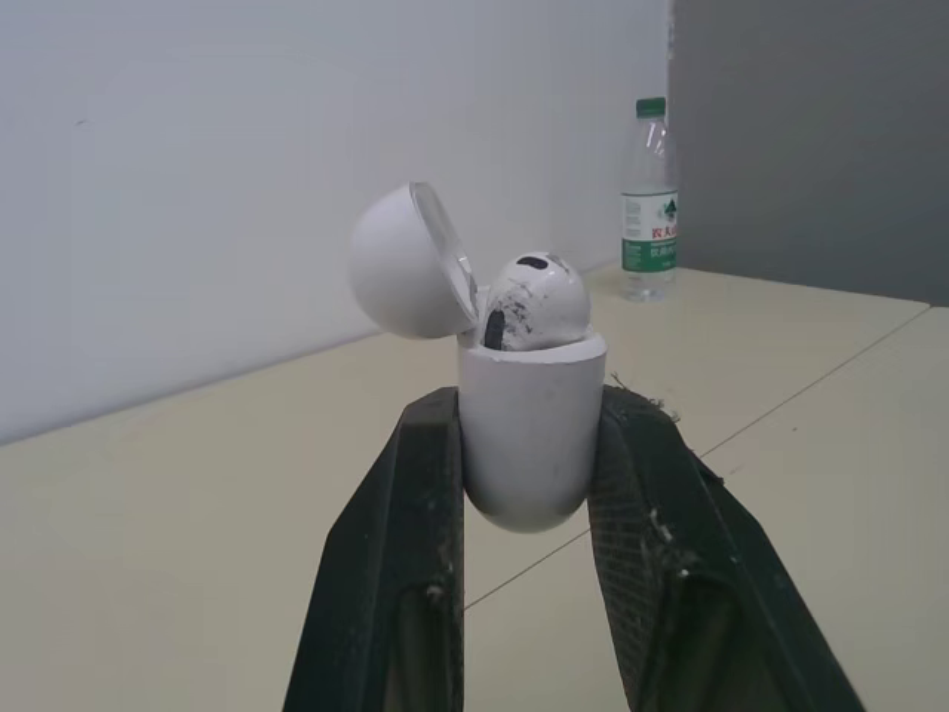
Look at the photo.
Is the lid at column 412, row 285 small enough across to fit a 4 centimetres opening? True or false?
true
